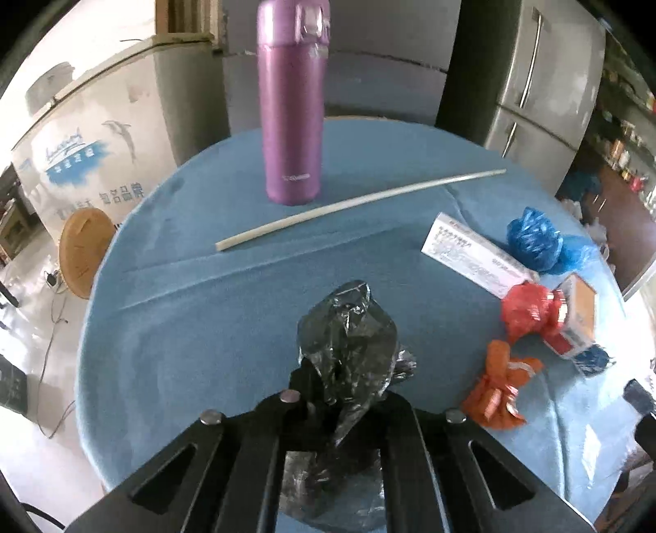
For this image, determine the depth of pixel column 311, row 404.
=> The picture puts pixel column 311, row 404 at a depth of 8.4 centimetres.
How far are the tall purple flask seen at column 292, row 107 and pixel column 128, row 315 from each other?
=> In the real scene, the tall purple flask seen at column 292, row 107 and pixel column 128, row 315 are separated by 23.1 centimetres, point to point.
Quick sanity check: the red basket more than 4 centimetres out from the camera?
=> This photo doesn't show any red basket.
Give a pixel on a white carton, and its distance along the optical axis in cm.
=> column 475, row 258, 19.9 centimetres
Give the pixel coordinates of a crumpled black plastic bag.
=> column 348, row 327
